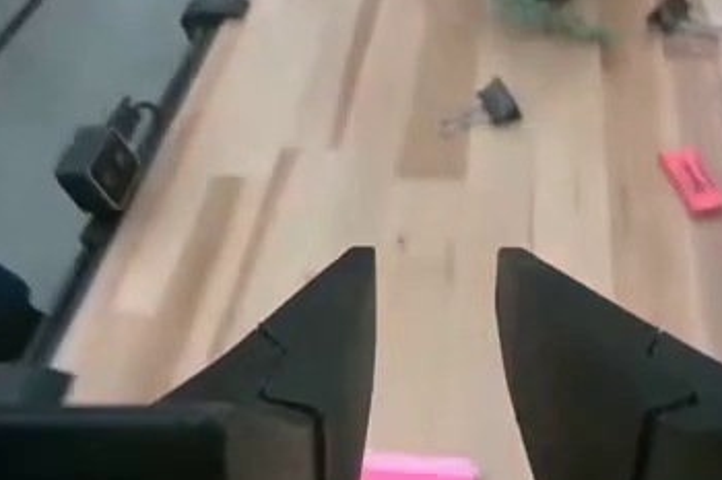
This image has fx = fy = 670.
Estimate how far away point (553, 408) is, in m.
0.081
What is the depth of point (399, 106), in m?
0.492
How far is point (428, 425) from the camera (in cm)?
33.5
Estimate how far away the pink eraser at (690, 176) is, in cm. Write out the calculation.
Real span ≈ 4.4 cm
Edge pixels: (675, 151), (712, 211)
Span in pixels = √((712 - 675)² + (211 - 151)²) = 70 px
Depth = focal length × real span / span in pixels = 670 × 4.4 / 70 = 42.1 cm
